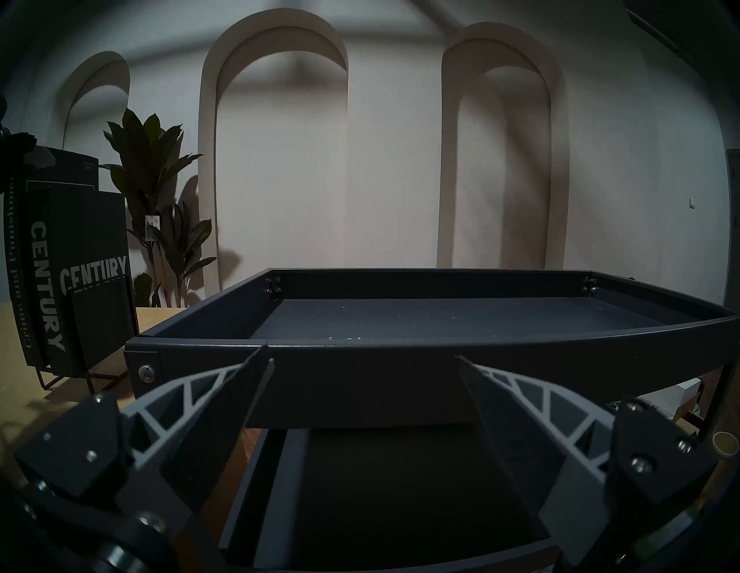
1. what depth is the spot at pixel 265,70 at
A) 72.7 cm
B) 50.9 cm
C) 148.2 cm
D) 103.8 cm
C) 148.2 cm
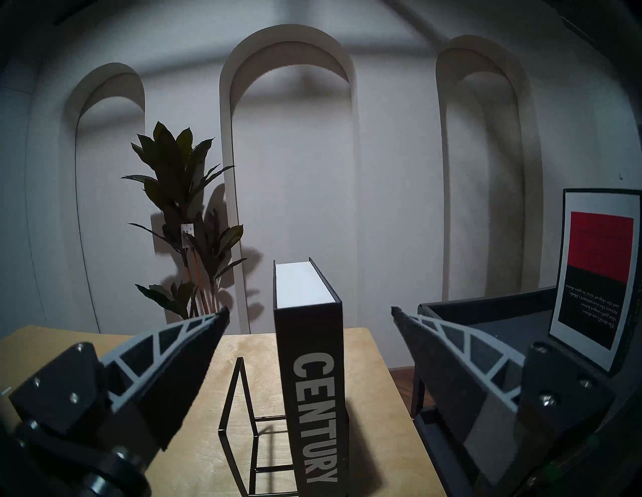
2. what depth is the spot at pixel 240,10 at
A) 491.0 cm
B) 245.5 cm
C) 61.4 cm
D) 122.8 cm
D) 122.8 cm
